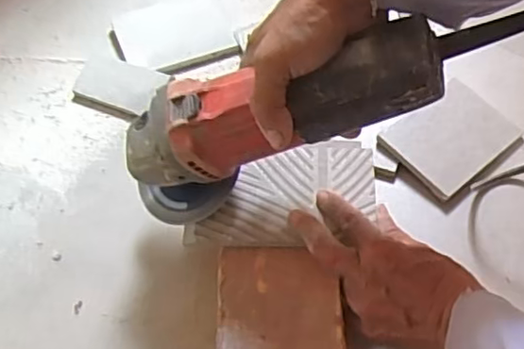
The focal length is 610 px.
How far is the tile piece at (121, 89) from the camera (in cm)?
61.6
